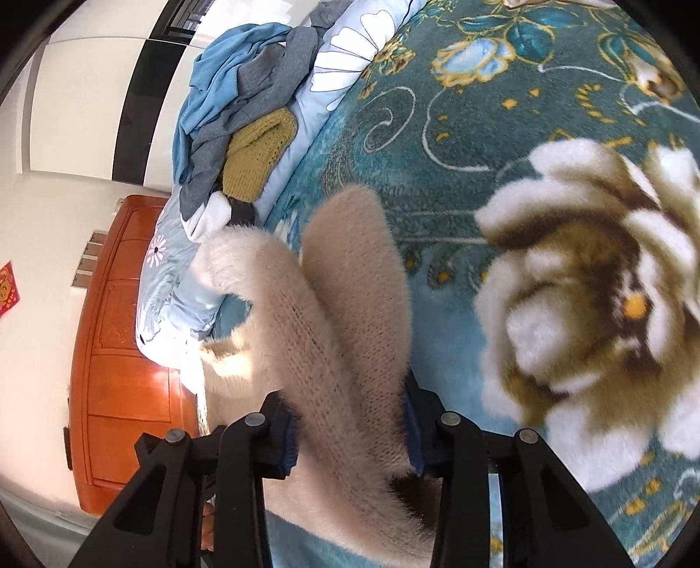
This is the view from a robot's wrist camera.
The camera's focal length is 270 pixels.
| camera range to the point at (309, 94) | 10.3in |
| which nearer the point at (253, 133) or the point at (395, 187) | the point at (395, 187) |
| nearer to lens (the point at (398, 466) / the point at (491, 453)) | the point at (491, 453) |
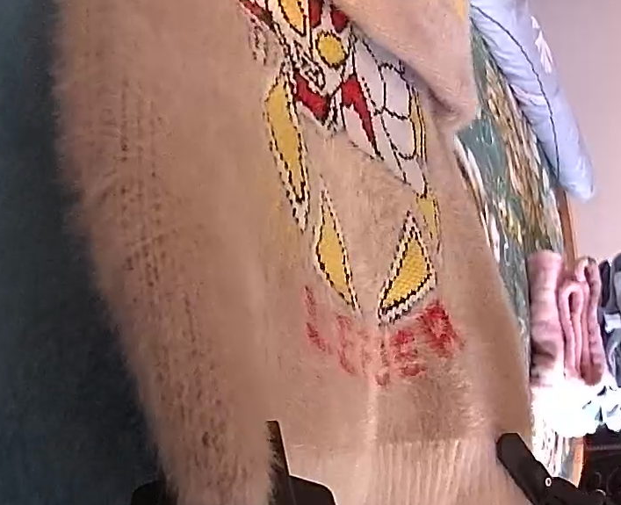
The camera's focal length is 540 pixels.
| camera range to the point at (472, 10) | 25.4in |
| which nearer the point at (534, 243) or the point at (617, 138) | the point at (534, 243) |
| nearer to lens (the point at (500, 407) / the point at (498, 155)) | the point at (500, 407) |
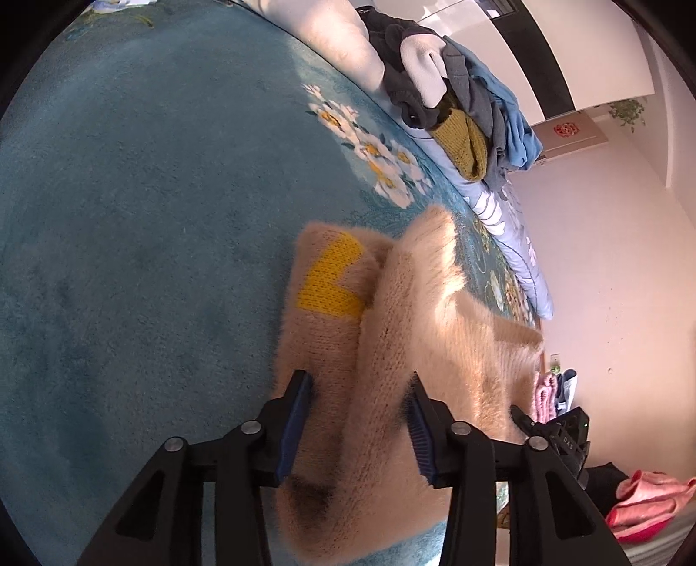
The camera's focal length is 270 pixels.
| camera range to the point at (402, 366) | 4.3in |
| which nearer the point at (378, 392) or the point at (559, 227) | the point at (378, 392) |
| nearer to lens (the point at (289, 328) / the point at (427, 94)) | the point at (289, 328) |
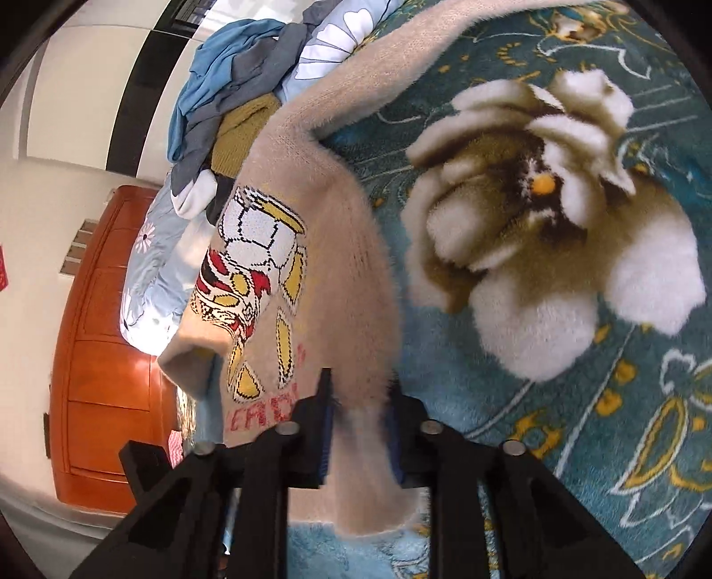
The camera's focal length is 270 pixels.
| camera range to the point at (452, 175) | 4.9in |
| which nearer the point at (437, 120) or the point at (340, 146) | the point at (437, 120) |
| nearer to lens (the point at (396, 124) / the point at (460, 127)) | the point at (460, 127) |
